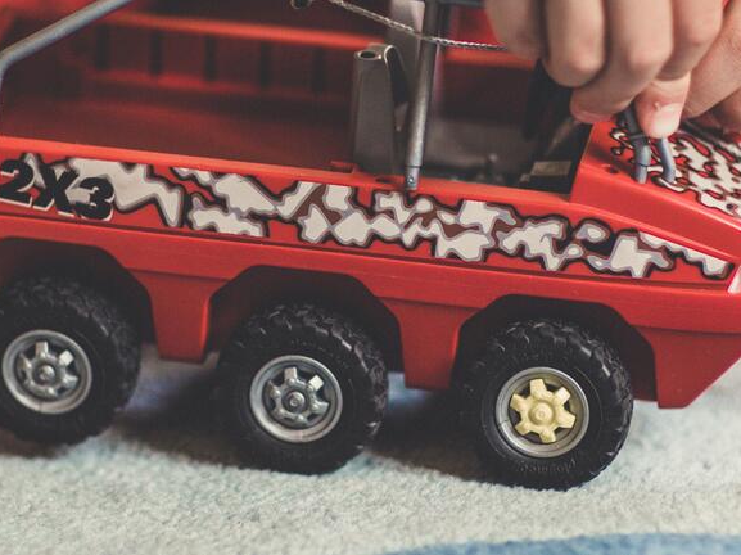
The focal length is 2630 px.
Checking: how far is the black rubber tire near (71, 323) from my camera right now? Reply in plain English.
From the lens, the black rubber tire near (71, 323) is about 55.2 centimetres away.

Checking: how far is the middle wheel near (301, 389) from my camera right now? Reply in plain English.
From the lens, the middle wheel near (301, 389) is about 55.1 centimetres away.

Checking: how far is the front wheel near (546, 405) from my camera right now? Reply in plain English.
From the lens, the front wheel near (546, 405) is about 54.2 centimetres away.

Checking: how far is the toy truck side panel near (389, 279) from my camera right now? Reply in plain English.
From the lens, the toy truck side panel near (389, 279) is about 53.9 centimetres away.

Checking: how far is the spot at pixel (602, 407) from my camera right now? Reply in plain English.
From the lens, the spot at pixel (602, 407) is about 53.9 centimetres away.

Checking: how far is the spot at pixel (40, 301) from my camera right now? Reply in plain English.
From the lens, the spot at pixel (40, 301) is about 55.2 centimetres away.

